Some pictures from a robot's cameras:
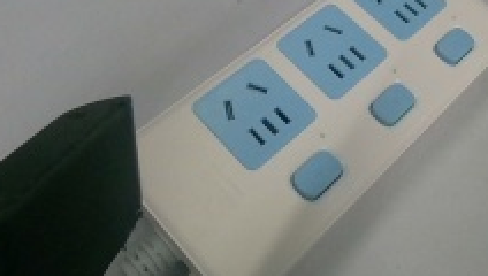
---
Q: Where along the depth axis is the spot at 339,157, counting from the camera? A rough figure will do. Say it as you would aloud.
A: Seven inches.
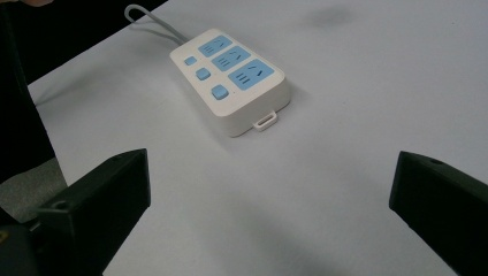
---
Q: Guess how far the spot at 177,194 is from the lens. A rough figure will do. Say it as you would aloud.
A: Eight inches.
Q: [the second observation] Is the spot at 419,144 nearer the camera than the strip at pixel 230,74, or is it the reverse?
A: The spot at 419,144.
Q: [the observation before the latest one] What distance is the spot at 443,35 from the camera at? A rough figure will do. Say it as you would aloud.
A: Eight inches.
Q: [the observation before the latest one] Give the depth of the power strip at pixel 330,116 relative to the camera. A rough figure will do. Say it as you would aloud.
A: Seven inches.
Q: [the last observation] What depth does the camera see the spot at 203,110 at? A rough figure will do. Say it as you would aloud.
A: Ten inches.
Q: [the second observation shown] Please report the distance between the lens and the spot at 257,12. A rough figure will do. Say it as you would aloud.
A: Fifteen inches.
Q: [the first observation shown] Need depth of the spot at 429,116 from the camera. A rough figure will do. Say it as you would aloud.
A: Seven inches.
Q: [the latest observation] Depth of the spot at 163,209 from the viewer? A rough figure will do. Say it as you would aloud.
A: Eight inches.
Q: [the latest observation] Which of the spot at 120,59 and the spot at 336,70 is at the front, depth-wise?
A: The spot at 336,70.
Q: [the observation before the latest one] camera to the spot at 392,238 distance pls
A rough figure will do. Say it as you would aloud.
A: Eight inches.
